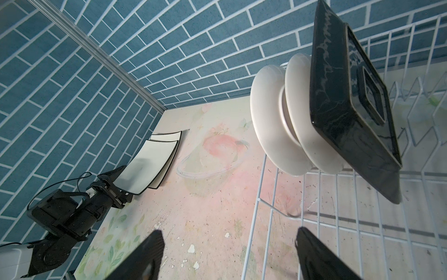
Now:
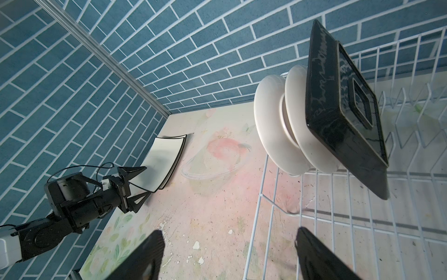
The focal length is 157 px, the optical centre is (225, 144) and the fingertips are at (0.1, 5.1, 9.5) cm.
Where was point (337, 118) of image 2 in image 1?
[346, 113]
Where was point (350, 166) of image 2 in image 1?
[358, 166]
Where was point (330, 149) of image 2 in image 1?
[336, 148]
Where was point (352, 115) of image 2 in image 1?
[363, 109]
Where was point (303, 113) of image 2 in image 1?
[307, 107]
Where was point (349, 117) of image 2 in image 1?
[360, 111]
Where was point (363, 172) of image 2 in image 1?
[372, 172]
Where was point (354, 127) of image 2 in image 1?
[365, 123]
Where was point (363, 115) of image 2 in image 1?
[375, 109]
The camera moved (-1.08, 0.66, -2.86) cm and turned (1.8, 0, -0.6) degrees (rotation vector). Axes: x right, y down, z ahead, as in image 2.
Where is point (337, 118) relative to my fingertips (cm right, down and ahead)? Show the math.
In image 1: (346, 113)
Lens distortion: small
Without the rotation = (346, 113) rotated by (-1.8, 0, 0.6) degrees = (346, 119)
Shift in x = 346 - 337 = 9 px, too small to triangulate
Depth ~ 18.3 cm
Right of the camera ~ 13.0 cm
Down from the camera ~ -2.8 cm
From the fingertips = (right, down, depth) - fingertips = (13.0, -2.8, 18.3) - (0.1, 5.1, 9.5) = (12.9, -7.9, 8.8) cm
Between the fingers? no
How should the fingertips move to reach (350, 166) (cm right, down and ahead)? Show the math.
In image 1: (358, 166)
Lens distortion: small
Without the rotation = (358, 166) rotated by (-1.8, 0, 0.6) degrees = (358, 172)
Shift in x = 358 - 350 = 8 px, too small to triangulate
Depth ~ 19.7 cm
Right of the camera ~ 15.7 cm
Down from the camera ~ 2.5 cm
From the fingertips = (right, down, depth) - fingertips = (15.7, 2.5, 19.7) - (0.1, 5.1, 9.5) = (15.6, -2.6, 10.2) cm
Between the fingers? no
